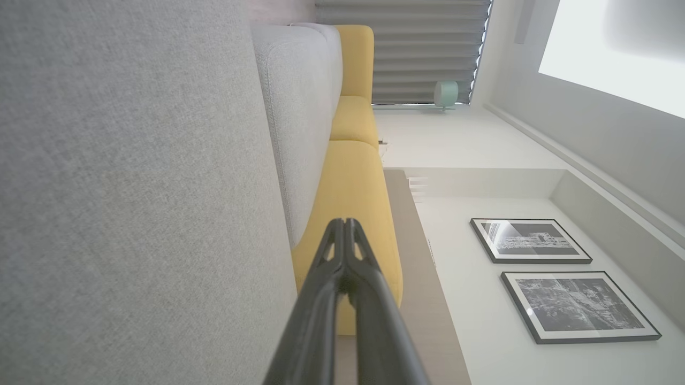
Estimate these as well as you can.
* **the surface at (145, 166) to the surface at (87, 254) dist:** 2.3 in
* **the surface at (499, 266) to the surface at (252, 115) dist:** 67.3 in
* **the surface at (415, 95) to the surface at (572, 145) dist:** 78.9 in
